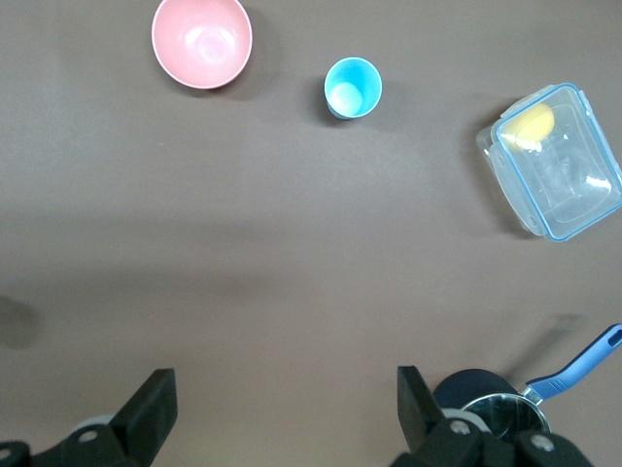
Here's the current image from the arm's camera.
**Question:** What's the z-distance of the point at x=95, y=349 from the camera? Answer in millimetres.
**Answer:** It's 609 mm away.

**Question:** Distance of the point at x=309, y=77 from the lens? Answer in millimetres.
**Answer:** It's roughly 562 mm from the lens.

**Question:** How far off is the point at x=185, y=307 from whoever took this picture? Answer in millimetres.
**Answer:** The point at x=185, y=307 sits about 604 mm away.

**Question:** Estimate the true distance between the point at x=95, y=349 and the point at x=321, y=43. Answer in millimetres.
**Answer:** I'd say 600 mm.

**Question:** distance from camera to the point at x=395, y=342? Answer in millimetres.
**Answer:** The camera is 626 mm from the point at x=395, y=342.

